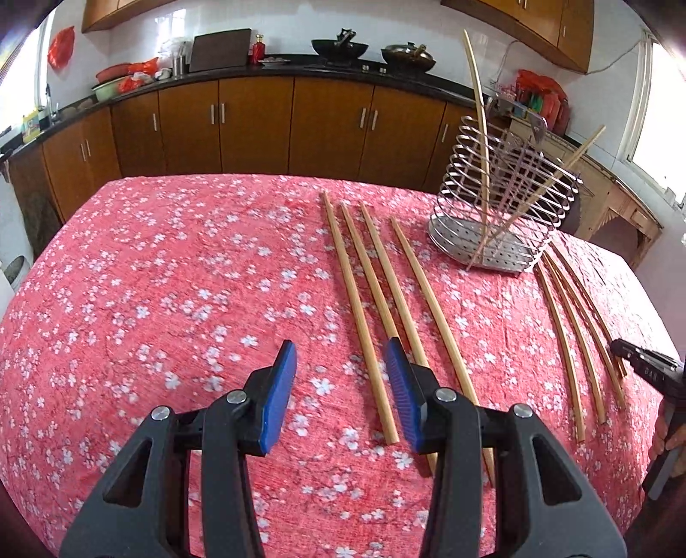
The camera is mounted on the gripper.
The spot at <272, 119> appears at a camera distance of 110.7 cm.
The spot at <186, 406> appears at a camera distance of 12.1 cm.
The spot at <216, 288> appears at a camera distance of 18.6 cm.
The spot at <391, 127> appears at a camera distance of 116.8 cm.
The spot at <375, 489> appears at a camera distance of 10.6 cm.
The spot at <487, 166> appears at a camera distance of 19.4 cm.
